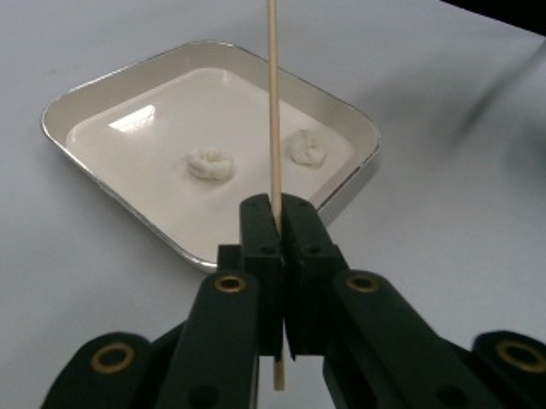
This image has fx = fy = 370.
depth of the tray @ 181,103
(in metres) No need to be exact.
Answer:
That's 0.24 metres.
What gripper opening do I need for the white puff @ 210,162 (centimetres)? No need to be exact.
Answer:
Roughly 2 centimetres.
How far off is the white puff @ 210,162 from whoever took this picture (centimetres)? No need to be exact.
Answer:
Its depth is about 19 centimetres.
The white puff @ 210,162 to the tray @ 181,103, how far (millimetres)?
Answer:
70 millimetres or so.
